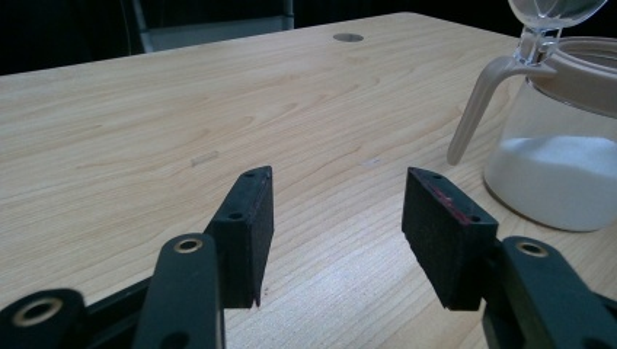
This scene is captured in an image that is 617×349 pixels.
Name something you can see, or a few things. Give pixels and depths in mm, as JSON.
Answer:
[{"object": "jar", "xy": [560, 137], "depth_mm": 170}]

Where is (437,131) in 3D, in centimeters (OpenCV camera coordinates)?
(11.4, -3.9, 28.1)

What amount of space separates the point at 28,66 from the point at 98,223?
152.3cm

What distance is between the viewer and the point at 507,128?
0.202m

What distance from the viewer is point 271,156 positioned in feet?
0.800

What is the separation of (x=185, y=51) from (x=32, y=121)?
0.691 ft

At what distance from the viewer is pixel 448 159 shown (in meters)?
0.210

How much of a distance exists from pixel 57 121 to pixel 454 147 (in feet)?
1.064

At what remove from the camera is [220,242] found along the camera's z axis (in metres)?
0.072

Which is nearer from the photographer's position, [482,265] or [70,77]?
[482,265]

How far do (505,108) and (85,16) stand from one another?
162.0 cm

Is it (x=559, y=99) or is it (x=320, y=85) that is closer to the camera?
(x=559, y=99)

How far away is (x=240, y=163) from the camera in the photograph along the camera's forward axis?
0.775ft

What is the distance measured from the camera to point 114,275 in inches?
6.30

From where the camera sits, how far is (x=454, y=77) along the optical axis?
1.254ft

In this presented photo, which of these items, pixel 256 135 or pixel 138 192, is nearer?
pixel 138 192

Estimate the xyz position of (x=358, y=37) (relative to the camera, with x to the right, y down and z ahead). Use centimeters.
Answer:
(8.0, -22.1, 50.4)

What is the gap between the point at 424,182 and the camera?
0.091m
